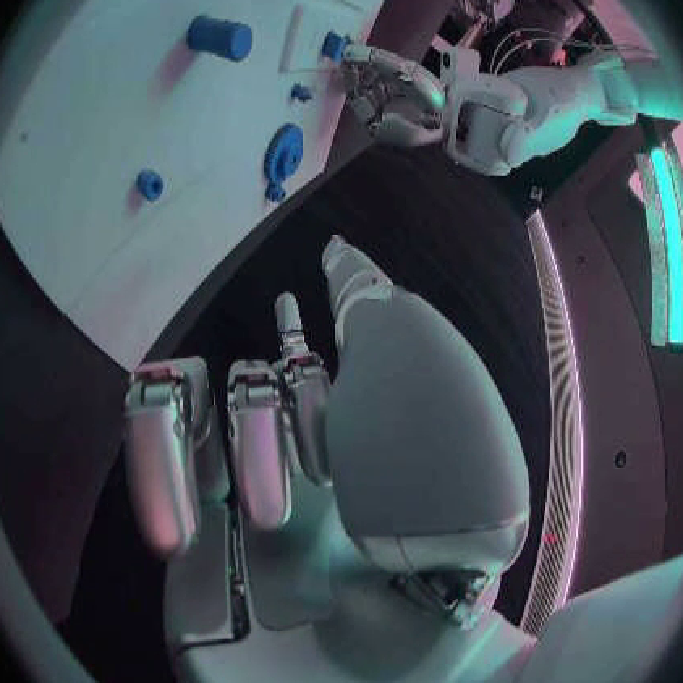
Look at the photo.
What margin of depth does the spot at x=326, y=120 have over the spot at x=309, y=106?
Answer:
It's 0.052 meters deeper.
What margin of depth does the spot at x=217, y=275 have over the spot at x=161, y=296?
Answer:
It's 0.106 meters deeper.
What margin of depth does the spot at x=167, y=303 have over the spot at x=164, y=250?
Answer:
It's 0.035 meters deeper.
